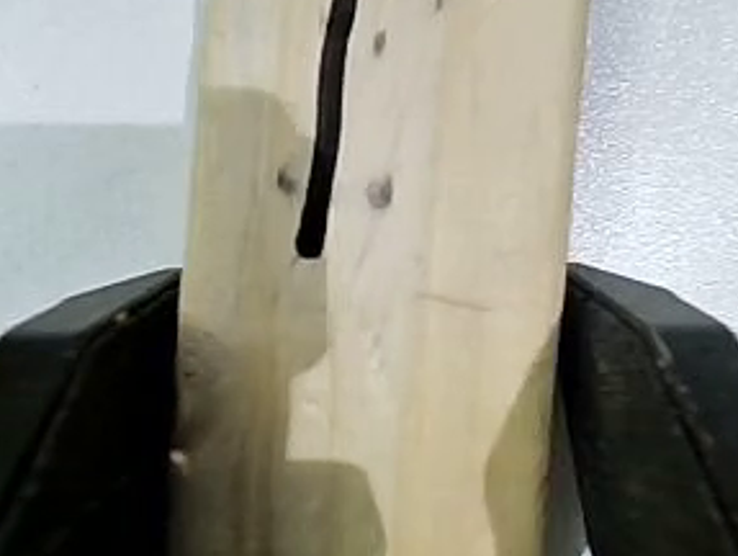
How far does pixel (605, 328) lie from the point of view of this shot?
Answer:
3.1 in
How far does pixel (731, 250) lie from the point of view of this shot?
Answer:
4.2 in
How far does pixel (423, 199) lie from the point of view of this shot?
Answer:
3.3 in
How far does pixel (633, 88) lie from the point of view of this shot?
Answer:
4.2 in
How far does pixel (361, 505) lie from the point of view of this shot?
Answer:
3.2 in
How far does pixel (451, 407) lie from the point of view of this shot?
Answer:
3.2 in
